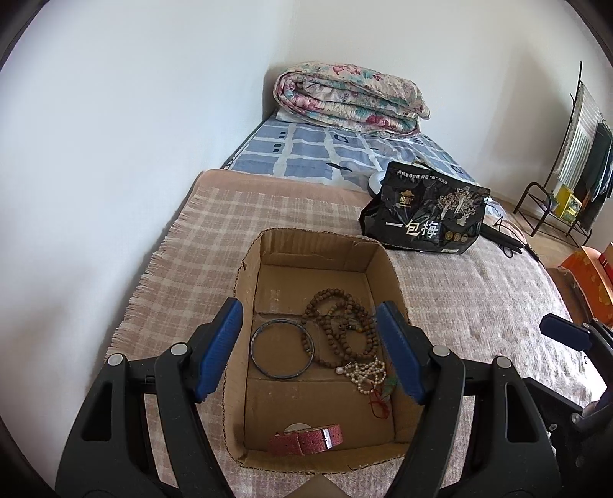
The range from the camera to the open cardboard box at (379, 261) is 30.0 centimetres.
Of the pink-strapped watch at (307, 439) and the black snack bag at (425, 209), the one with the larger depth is the black snack bag.
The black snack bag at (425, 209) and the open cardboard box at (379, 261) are 14.0 centimetres apart.
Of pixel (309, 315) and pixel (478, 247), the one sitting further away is pixel (478, 247).
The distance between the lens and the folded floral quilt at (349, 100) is 91.5 centimetres.
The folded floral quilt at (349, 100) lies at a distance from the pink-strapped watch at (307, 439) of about 112.6 centimetres.
